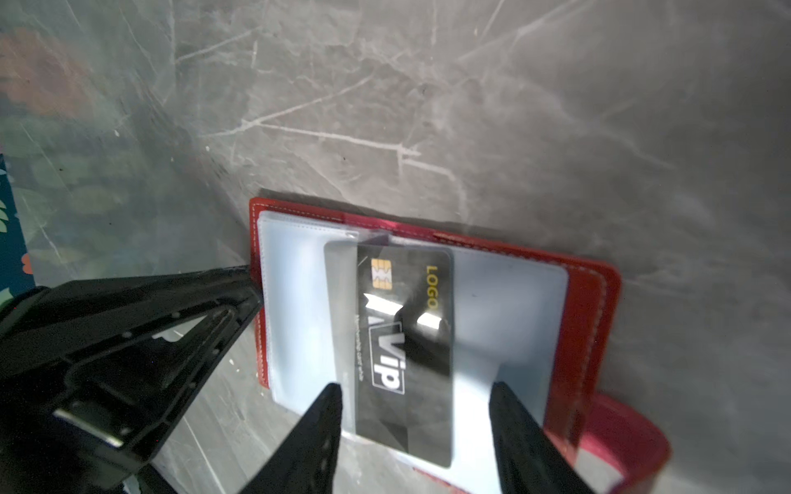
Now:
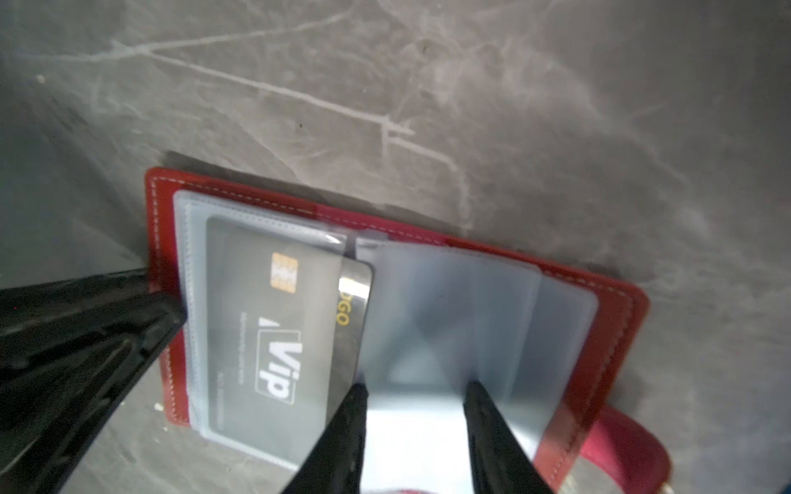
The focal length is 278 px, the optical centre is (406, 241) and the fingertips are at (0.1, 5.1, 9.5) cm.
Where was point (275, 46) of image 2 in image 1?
[328, 107]
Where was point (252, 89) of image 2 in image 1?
[315, 137]
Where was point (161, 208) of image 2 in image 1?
[255, 224]
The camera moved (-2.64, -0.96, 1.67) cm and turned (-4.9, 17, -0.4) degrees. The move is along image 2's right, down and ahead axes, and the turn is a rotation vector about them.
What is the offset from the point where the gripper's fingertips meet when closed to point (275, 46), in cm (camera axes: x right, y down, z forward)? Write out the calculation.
Same point in image 1: (328, 107)
Lens distortion: small
Corrected for the turn = (328, 107) rotated by (4.9, -17, 0.4) degrees = (222, 52)
Disparity in x = 222 - 275 = -53 px
Pixels from centre = 222 - 406 = -184 px
Depth = (focal length * move right - pixels from centre * move ahead) / disparity = (278 * (-2.64) - (-184) * 1.67) / (-53) = (-733.92 - (-307.28)) / (-53) = -426.64 / (-53) = 8.0 cm
Right of the camera: about -3.8 cm
Down from the camera: about -5.3 cm
Offset = (right, down, depth) - fingertips = (-3.8, -5.3, 8.0) - (0.1, 5.1, 9.5) = (-3.9, -10.4, -1.5) cm
Between the fingers? no
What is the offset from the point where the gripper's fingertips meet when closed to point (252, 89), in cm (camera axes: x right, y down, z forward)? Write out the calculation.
Same point in image 1: (315, 137)
Lens distortion: small
Corrected for the turn = (315, 137) rotated by (4.9, -17, 0.4) degrees = (205, 87)
Disparity in x = 205 - 252 = -47 px
Pixels from centre = 205 - 406 = -201 px
Depth = (focal length * move right - pixels from centre * move ahead) / disparity = (278 * (-2.64) - (-201) * 1.67) / (-47) = (-733.92 - (-335.67)) / (-47) = -398.25 / (-47) = 8.5 cm
Right of the camera: about -4.8 cm
Down from the camera: about -4.3 cm
Offset = (right, down, depth) - fingertips = (-4.8, -4.3, 8.5) - (0.1, 5.1, 9.5) = (-4.9, -9.4, -1.0) cm
Between the fingers? no
